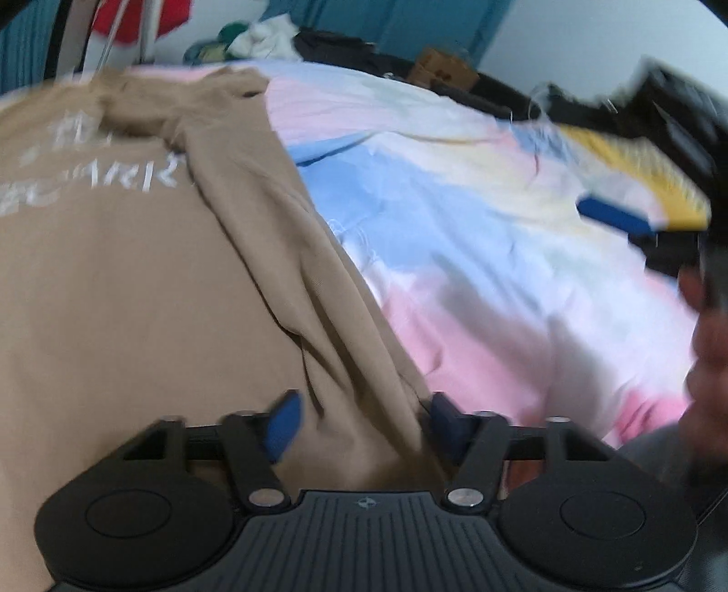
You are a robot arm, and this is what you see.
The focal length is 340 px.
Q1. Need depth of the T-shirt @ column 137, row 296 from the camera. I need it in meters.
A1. Maybe 0.143 m.

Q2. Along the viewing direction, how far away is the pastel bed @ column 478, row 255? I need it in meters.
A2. I'd estimate 0.306 m.

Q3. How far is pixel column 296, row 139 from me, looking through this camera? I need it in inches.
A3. Around 13.7 in.

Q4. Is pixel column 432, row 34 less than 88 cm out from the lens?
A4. no

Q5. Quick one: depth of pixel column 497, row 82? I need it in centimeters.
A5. That's 139.9 cm.

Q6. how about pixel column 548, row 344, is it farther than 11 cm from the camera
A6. yes

